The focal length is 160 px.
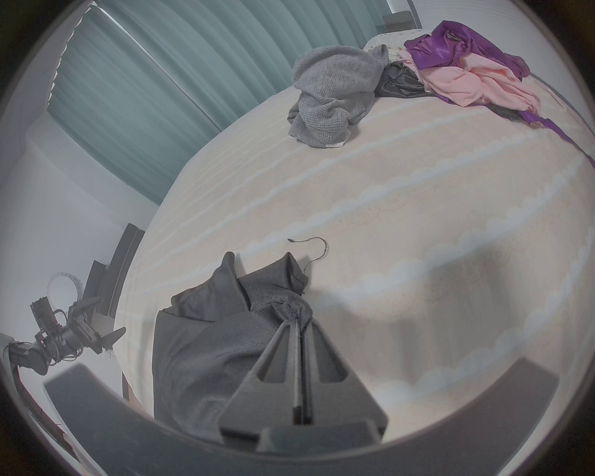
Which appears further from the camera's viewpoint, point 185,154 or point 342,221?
point 185,154

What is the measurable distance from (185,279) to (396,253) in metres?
0.298

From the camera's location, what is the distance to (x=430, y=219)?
104mm

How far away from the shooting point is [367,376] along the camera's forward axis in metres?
0.079

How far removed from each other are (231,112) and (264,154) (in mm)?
1275

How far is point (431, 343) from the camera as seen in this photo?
0.229ft

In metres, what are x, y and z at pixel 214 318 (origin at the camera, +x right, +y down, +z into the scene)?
(-0.086, 0.083, 0.144)

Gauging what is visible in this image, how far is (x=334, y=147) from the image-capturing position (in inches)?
8.00

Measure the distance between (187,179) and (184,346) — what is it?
80.5 cm

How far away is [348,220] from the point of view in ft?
0.459

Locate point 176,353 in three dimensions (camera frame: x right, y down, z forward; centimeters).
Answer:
(-14.7, 13.9, 13.8)

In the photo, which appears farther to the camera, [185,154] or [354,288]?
[185,154]

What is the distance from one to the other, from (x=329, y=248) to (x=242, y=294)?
8.8cm

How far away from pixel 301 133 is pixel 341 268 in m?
0.211

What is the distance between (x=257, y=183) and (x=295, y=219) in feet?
0.405

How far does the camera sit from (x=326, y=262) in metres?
0.133

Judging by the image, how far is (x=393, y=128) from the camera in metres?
0.168

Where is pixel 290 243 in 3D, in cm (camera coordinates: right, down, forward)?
(-0.7, 0.5, 16.1)

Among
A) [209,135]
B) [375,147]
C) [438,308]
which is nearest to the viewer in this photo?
[438,308]

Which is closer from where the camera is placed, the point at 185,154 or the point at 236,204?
the point at 236,204

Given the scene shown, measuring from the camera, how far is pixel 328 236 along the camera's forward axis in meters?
0.143

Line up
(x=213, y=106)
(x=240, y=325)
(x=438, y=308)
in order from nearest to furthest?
(x=438, y=308)
(x=240, y=325)
(x=213, y=106)

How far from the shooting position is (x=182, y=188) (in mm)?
618
